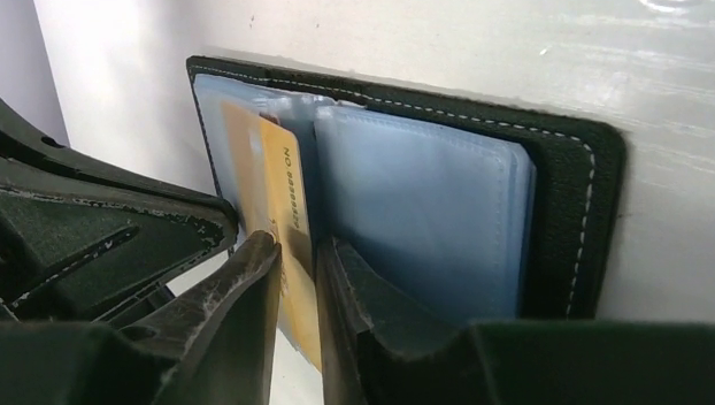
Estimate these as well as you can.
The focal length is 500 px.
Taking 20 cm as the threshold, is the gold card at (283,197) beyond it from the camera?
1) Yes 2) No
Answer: 2
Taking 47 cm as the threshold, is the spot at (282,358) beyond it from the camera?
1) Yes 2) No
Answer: 2
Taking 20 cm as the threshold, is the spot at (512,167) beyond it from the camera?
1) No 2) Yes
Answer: 1
